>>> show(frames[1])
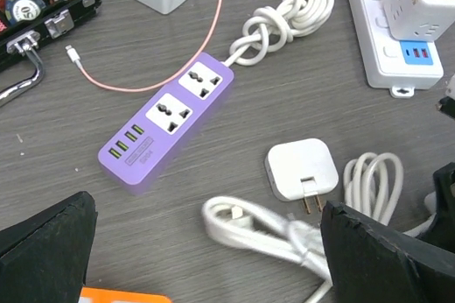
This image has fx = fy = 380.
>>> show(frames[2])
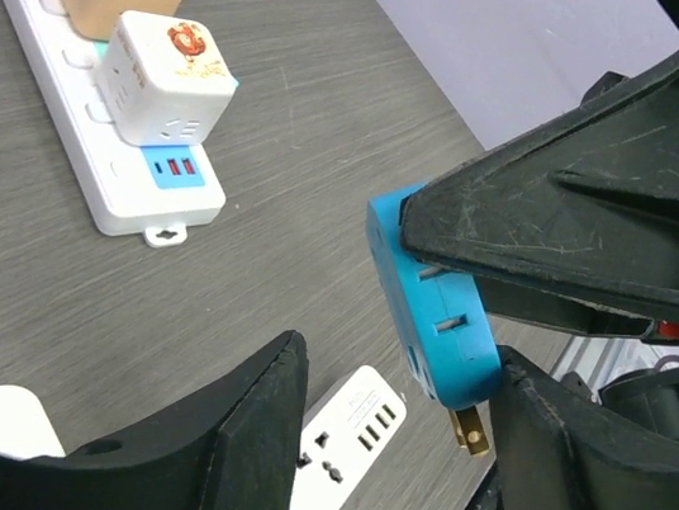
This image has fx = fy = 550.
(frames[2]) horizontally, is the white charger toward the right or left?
Left
